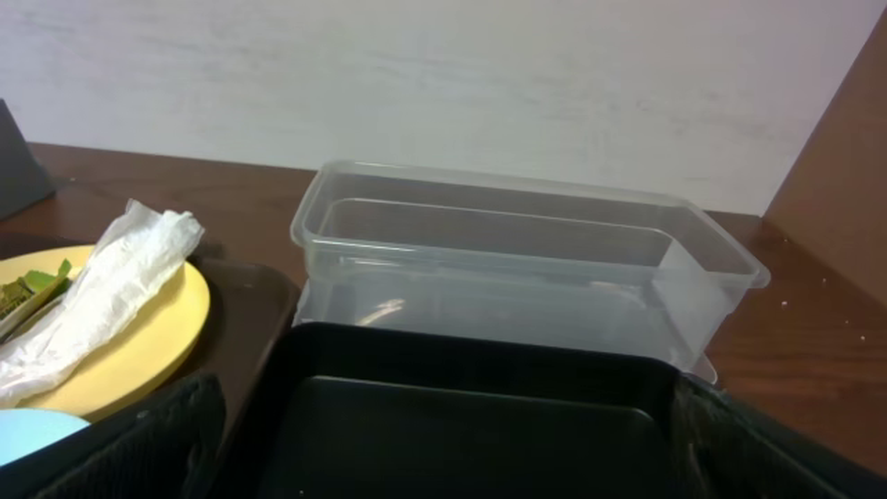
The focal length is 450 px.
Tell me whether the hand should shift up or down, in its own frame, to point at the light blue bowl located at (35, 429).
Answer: down
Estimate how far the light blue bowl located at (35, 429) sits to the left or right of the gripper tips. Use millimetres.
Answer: left: 186
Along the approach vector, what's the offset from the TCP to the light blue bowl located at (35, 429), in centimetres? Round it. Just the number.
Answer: 8
